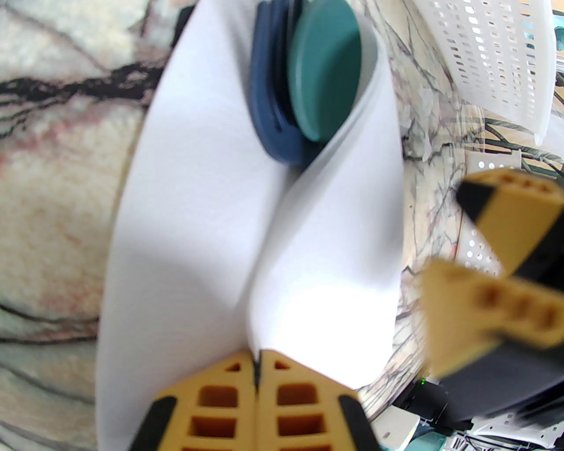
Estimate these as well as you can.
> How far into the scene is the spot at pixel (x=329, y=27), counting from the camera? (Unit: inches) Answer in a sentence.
The range from the camera to the spot at pixel (x=329, y=27) is 2.7 inches.
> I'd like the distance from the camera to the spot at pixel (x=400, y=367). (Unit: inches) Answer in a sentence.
The spot at pixel (x=400, y=367) is at a depth of 10.1 inches.
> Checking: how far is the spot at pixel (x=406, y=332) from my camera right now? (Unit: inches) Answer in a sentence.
The distance from the camera to the spot at pixel (x=406, y=332) is 8.9 inches.
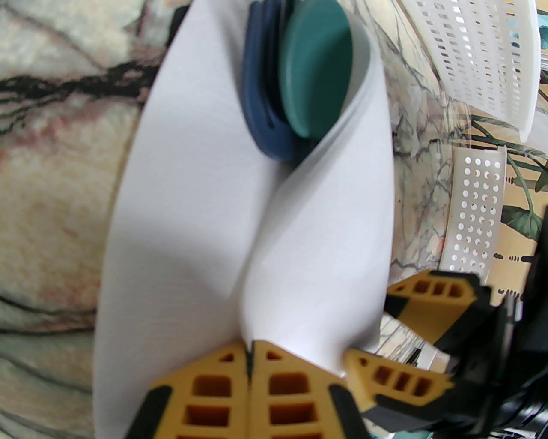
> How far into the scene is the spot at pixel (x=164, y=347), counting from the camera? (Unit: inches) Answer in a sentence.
The range from the camera to the spot at pixel (x=164, y=347) is 2.7 inches.
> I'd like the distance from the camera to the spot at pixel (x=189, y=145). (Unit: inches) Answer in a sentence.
The spot at pixel (x=189, y=145) is at a depth of 2.6 inches.
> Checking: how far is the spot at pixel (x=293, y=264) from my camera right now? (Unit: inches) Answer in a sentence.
The distance from the camera to the spot at pixel (x=293, y=264) is 3.5 inches.
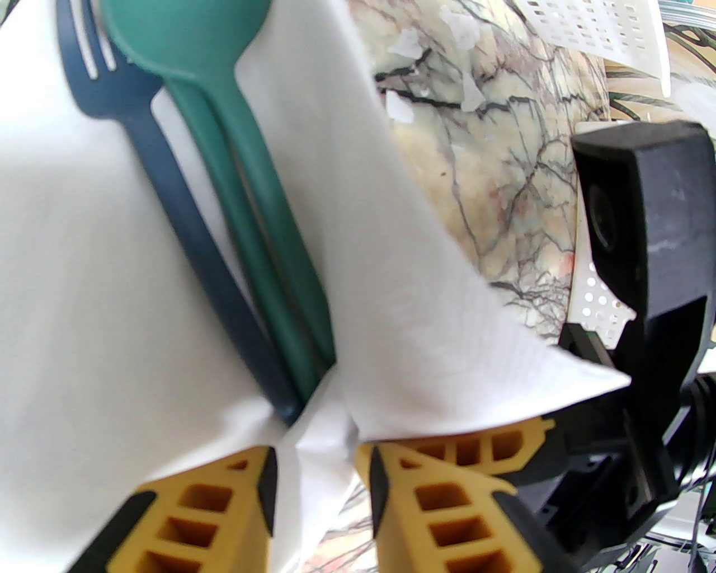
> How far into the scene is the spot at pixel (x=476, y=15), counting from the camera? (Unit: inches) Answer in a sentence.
The range from the camera to the spot at pixel (x=476, y=15) is 5.7 inches.
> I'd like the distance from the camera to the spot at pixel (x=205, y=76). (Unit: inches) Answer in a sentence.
The spot at pixel (x=205, y=76) is at a depth of 2.9 inches.
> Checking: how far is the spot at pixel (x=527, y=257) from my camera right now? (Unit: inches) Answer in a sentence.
The distance from the camera to the spot at pixel (x=527, y=257) is 8.4 inches.
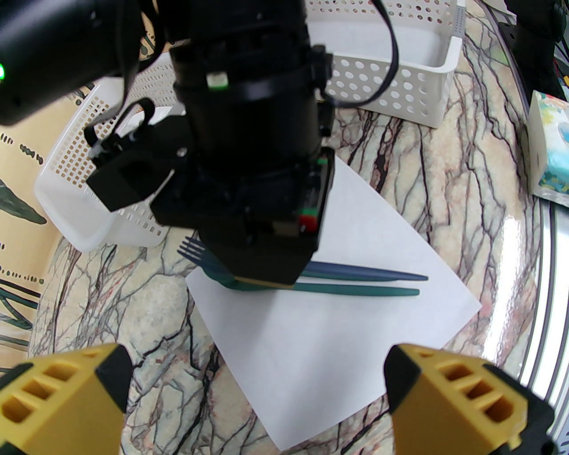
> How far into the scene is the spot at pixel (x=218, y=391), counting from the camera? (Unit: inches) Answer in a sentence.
The range from the camera to the spot at pixel (x=218, y=391) is 9.2 inches.
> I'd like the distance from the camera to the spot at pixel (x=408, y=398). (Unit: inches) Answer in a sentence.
The spot at pixel (x=408, y=398) is at a depth of 2.8 inches.
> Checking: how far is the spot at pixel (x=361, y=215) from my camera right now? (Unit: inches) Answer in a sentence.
The distance from the camera to the spot at pixel (x=361, y=215) is 9.7 inches.
